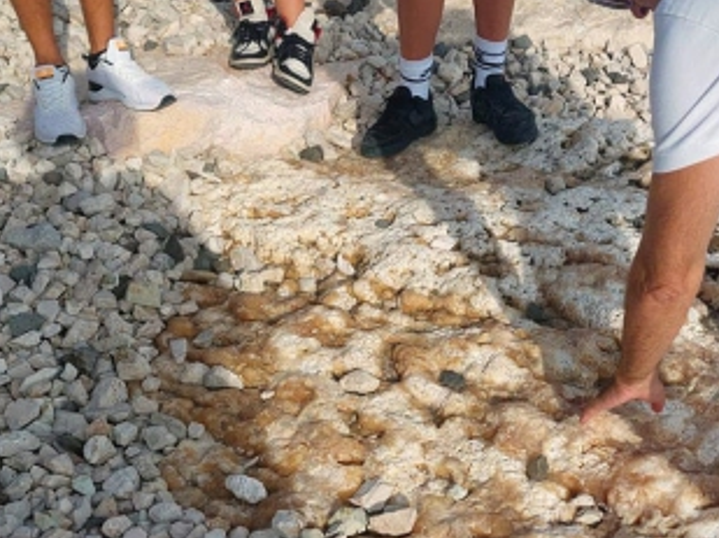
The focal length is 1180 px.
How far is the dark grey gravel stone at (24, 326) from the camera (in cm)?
305.5
